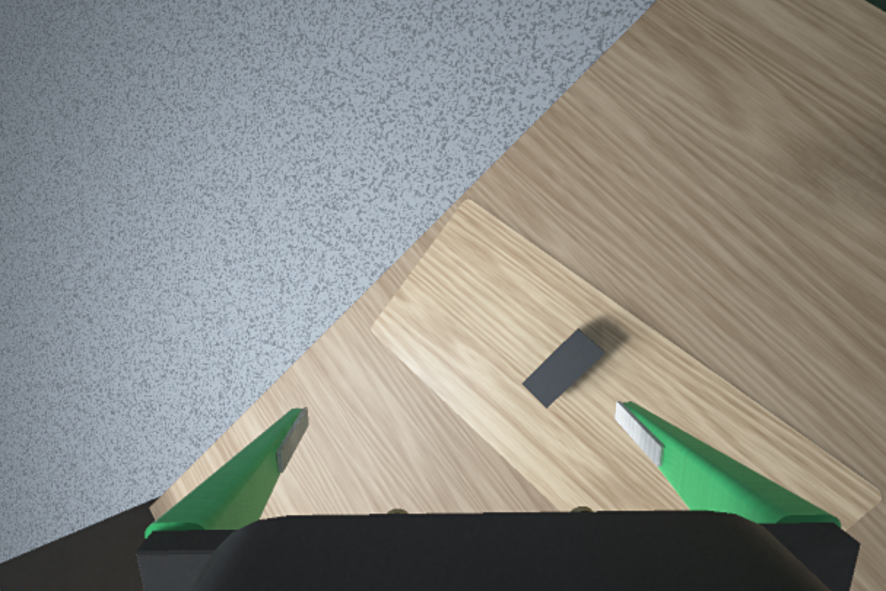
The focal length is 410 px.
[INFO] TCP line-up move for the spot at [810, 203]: Right: 0.336 metres, up: 0.075 metres
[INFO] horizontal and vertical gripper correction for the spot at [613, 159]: Right: 0.186 metres, up: 0.121 metres
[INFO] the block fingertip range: 0.286 metres
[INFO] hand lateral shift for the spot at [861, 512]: Right: 0.357 metres
